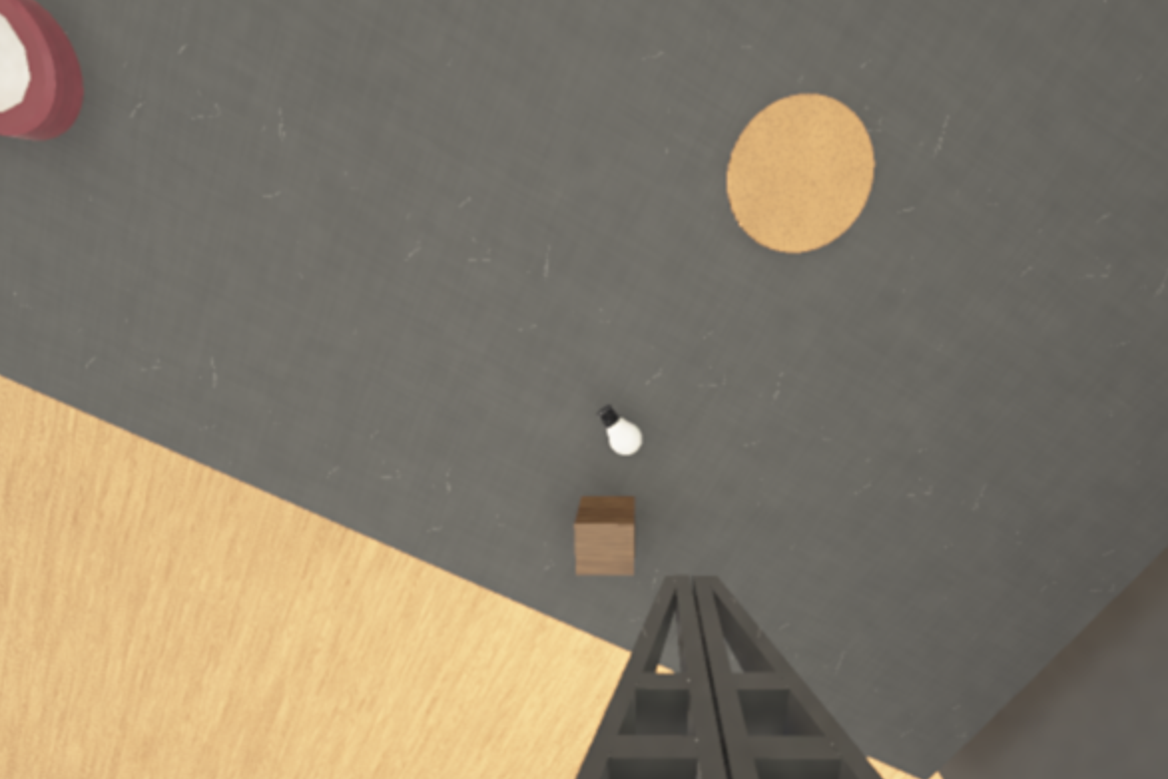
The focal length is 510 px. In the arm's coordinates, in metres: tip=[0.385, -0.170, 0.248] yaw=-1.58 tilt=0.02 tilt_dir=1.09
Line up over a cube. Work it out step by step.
Cube: pixel (604, 534)
Where the gripper would land: (656, 327)
Offset right in the image ~ -0.038 m
Offset up in the image ~ -0.152 m
Image right, in the arm's axes = (cos(yaw), sin(yaw)) = (cos(-1.58), sin(-1.58)) = (-0.009, -1.000)
Image up, in the arm's axes = (-sin(yaw), cos(yaw)) = (1.000, -0.009)
Move = offset right * image right + offset up * image up = -0.038 * (-0.009, -1.000) + (-0.152) * (1.000, -0.009) = (-0.152, 0.039) m
Target = tip + move = (0.385, -0.170) + (-0.152, 0.039) = (0.233, -0.131) m
Length of the move = sqrt((-0.152)**2 + 0.039**2) = 0.157 m
Lined up already (within 0.02 m)? 0.157 >= 0.02, so no
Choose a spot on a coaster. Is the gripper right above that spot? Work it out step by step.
Coaster: pixel (800, 174)
Where the gripper would land: (656, 327)
Offset right in the image ~ 0.095 m
Offset up in the image ~ 0.104 m
Image right, in the arm's axes = (cos(yaw), sin(yaw)) = (cos(-1.58), sin(-1.58)) = (-0.009, -1.000)
Image up, in the arm's axes = (-sin(yaw), cos(yaw)) = (1.000, -0.009)
Move = offset right * image right + offset up * image up = 0.095 * (-0.009, -1.000) + 0.104 * (1.000, -0.009) = (0.103, -0.096) m
Target = tip + move = (0.385, -0.170) + (0.103, -0.096) = (0.488, -0.266) m
Length of the move = sqrt(0.103**2 + (-0.096)**2) = 0.141 m
Lined up (within 0.02 m)? 0.141 >= 0.02, so no
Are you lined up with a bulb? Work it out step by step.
Bulb: pixel (620, 431)
Where the gripper would land: (656, 327)
Offset right in the image ~ -0.026 m
Offset up in the image ~ -0.076 m
Image right, in the arm's axes = (cos(yaw), sin(yaw)) = (cos(-1.58), sin(-1.58)) = (-0.009, -1.000)
Image up, in the arm's axes = (-sin(yaw), cos(yaw)) = (1.000, -0.009)
Move = offset right * image right + offset up * image up = -0.026 * (-0.009, -1.000) + (-0.076) * (1.000, -0.009) = (-0.076, 0.027) m
Target = tip + move = (0.385, -0.170) + (-0.076, 0.027) = (0.309, -0.143) m
Length of the move = sqrt((-0.076)**2 + 0.027**2) = 0.081 m
Lined up (within 0.02 m)? 0.081 >= 0.02, so no
